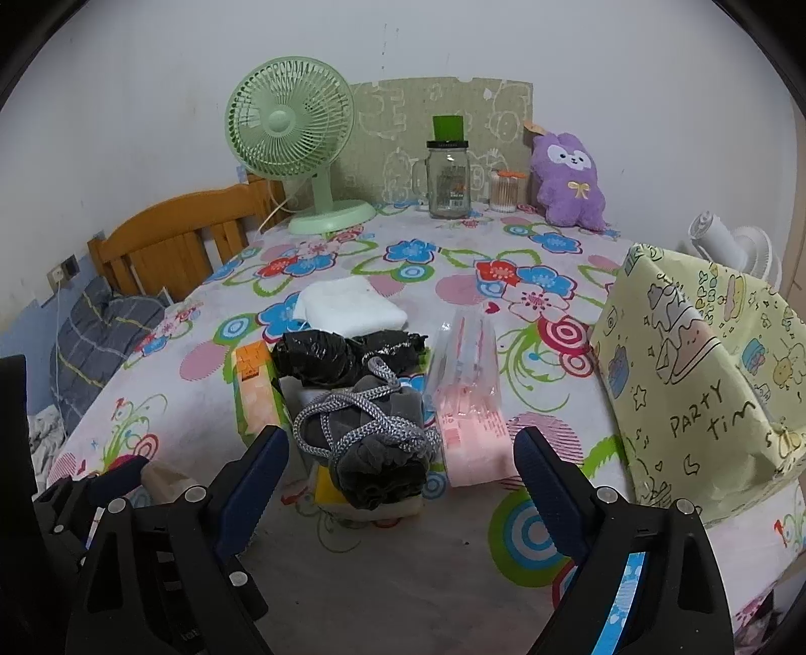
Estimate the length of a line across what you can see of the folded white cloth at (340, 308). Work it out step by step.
Real size ≈ 9.1 cm
Opposite edges: (292, 317), (389, 300)
Apparent size = sqrt((389 - 292)^2 + (317 - 300)^2) = 98 px
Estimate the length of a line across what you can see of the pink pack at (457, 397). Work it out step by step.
Real size ≈ 4.2 cm
Opposite edges: (431, 402), (500, 391)
Apparent size = sqrt((500 - 431)^2 + (402 - 391)^2) = 70 px
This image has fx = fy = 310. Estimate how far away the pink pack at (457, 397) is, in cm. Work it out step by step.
Depth = focal length * real size / apparent size = 310 * 4.2 / 70 = 18.6 cm
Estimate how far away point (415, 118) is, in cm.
51.5
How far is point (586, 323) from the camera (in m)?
0.252
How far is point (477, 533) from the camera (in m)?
0.131
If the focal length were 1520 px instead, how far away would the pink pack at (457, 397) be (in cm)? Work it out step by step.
Depth = focal length * real size / apparent size = 1520 * 4.2 / 70 = 91.2 cm
